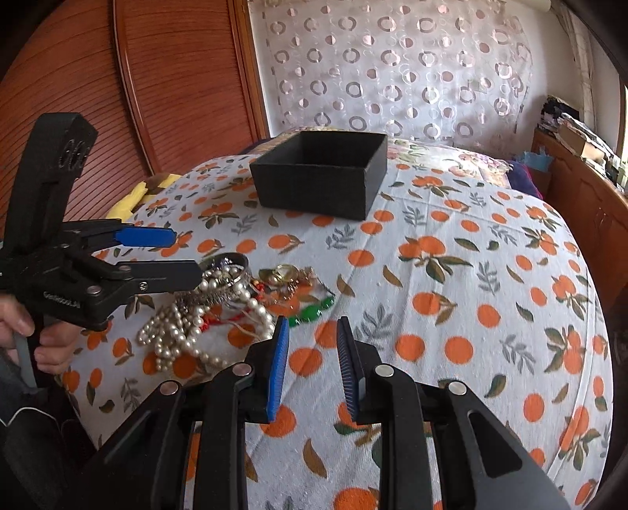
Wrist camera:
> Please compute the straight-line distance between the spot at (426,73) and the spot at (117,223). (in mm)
2128
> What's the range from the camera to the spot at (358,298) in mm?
172
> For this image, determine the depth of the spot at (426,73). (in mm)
1285
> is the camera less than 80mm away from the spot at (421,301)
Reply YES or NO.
NO
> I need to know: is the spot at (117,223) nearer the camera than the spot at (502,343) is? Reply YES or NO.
NO
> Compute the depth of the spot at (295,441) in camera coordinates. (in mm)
108
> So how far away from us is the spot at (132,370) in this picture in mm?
142
